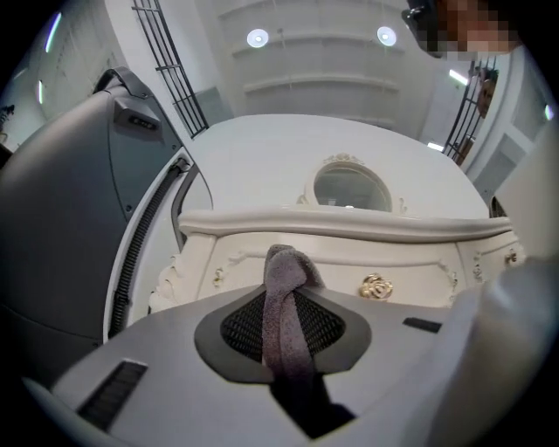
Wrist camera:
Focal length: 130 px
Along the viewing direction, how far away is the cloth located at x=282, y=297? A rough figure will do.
roughly 3 inches
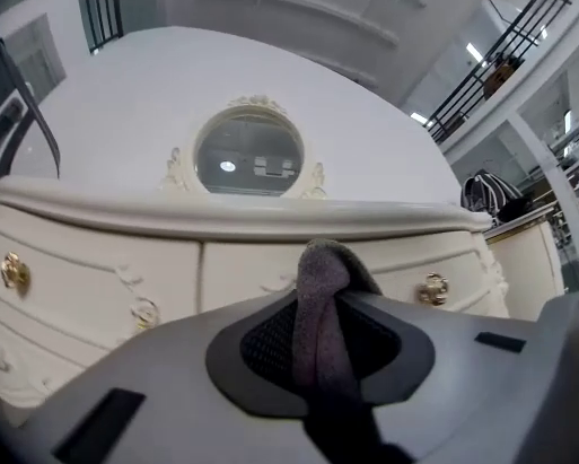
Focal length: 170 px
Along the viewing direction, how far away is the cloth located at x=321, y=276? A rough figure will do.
roughly 4 inches
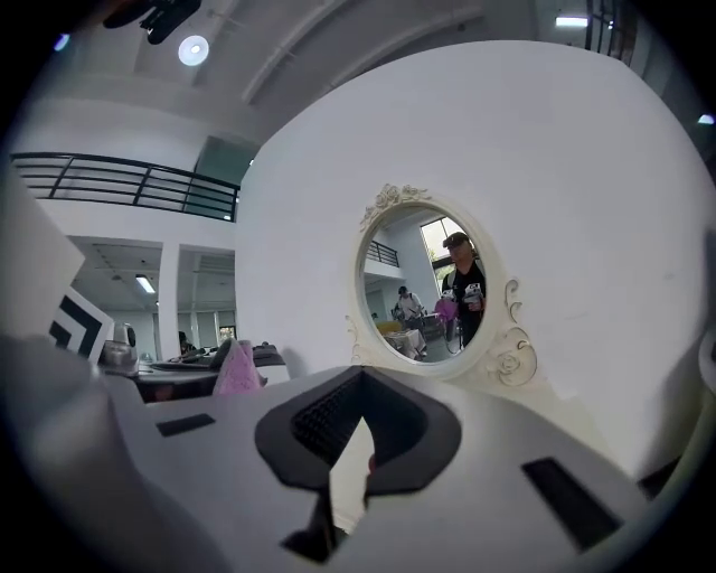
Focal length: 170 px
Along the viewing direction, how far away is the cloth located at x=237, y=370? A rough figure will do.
roughly 5 inches
